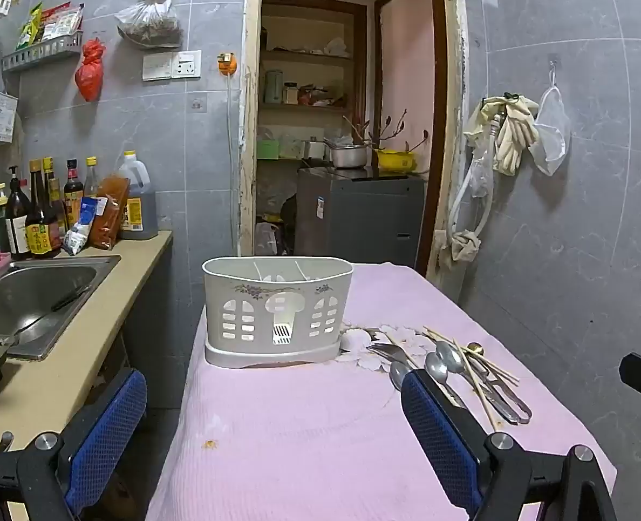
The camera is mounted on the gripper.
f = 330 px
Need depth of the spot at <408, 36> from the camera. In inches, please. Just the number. 59.5
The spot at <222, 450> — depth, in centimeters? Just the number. 27.7
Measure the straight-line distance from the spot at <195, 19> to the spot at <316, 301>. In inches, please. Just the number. 35.2
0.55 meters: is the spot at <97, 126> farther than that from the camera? Yes
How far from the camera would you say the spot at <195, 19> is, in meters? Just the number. 0.731
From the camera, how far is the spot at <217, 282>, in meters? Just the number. 0.362
